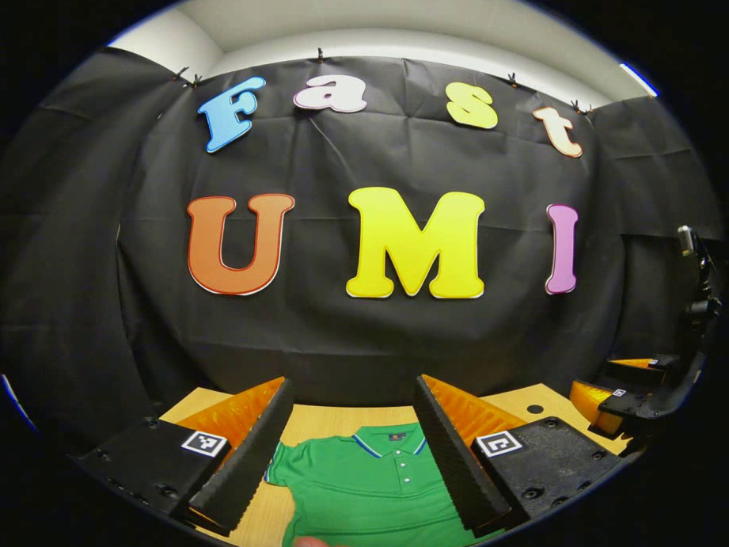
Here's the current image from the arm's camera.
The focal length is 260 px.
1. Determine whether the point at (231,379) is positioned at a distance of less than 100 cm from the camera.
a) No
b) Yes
b
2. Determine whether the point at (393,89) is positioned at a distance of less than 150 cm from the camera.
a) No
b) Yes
b
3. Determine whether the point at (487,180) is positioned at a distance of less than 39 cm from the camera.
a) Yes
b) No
b
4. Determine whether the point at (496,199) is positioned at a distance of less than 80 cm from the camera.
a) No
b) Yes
b
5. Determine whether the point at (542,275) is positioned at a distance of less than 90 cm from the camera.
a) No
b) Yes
b
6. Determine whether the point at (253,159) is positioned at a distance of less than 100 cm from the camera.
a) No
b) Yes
b
